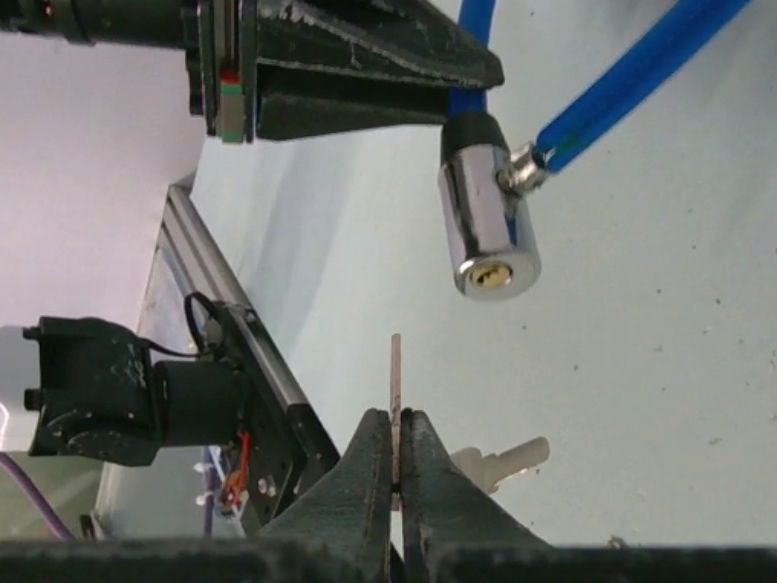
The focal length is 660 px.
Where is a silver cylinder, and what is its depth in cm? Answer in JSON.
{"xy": [488, 221], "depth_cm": 18.2}
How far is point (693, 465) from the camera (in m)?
0.212
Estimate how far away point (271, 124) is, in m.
0.224
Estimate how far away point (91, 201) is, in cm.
66.4
